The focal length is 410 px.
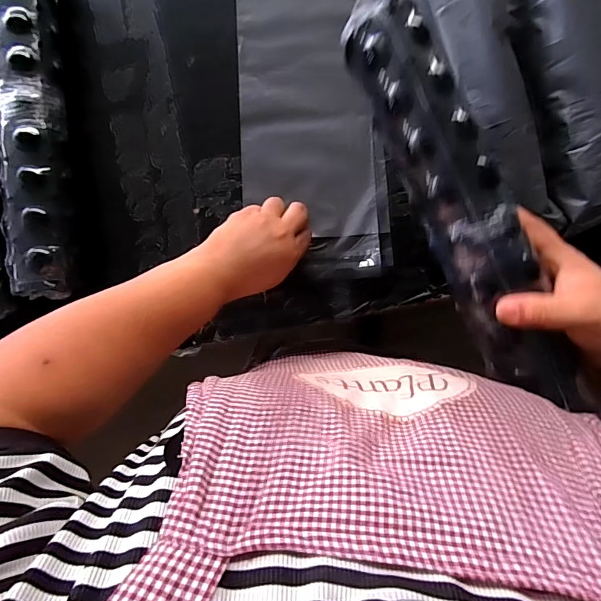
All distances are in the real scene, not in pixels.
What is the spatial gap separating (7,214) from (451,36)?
494mm

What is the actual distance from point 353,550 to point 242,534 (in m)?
0.050

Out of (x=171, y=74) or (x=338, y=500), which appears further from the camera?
(x=171, y=74)

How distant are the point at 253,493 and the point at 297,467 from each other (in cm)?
2.8

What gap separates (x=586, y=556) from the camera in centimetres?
20.0

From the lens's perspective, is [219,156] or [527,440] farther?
[219,156]

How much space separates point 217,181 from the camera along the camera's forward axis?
18.69 inches

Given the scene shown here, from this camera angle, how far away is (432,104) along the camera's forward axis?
334 millimetres

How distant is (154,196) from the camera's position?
472mm

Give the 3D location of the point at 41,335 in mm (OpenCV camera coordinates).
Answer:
(-188, 25, 285)

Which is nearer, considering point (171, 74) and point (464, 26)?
point (464, 26)

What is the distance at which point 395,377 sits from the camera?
334mm

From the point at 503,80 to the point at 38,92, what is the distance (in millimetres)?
478

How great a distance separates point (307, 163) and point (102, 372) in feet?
1.040

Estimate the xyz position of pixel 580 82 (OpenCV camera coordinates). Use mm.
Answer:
(274, -217, 428)

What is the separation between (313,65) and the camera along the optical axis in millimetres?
479

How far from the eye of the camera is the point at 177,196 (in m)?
0.473

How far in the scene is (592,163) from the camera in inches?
16.67

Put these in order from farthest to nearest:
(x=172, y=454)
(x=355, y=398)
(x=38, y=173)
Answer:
(x=38, y=173) → (x=355, y=398) → (x=172, y=454)

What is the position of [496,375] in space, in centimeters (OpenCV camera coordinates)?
(16.8, 6.4, 38.0)

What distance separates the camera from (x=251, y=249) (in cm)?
38.6

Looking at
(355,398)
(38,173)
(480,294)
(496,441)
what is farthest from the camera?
(38,173)

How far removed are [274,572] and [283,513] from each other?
25mm
